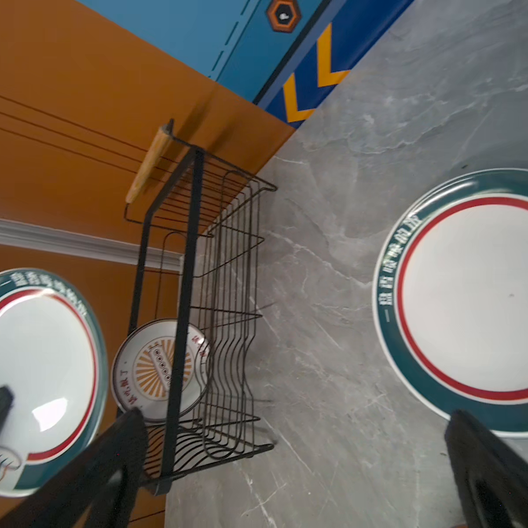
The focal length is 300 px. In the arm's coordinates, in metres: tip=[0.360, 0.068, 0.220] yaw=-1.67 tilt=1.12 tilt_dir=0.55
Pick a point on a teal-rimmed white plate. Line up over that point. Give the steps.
Teal-rimmed white plate: at (514, 292)
Spot straight below the gripper: (507, 390)
Error right in the picture ≈ 0.016 m
Error up in the picture ≈ 0.064 m
Picture right, in the arm's axes = (cos(yaw), sin(yaw)) = (cos(-1.67), sin(-1.67)) = (-0.099, -0.995)
Picture up, in the arm's axes = (-sin(yaw), cos(yaw)) = (0.995, -0.099)
Move = error right × picture right + error up × picture up = 0.016 × (-0.099, -0.995) + 0.064 × (0.995, -0.099) = (0.062, -0.022) m
Goal = tip + move = (0.360, 0.068) + (0.062, -0.022) = (0.422, 0.046) m
Distance to move = √(0.062² + (-0.022)²) = 0.066 m
Lined up already (within 0.02 m)? 0.066 ≥ 0.02, so no
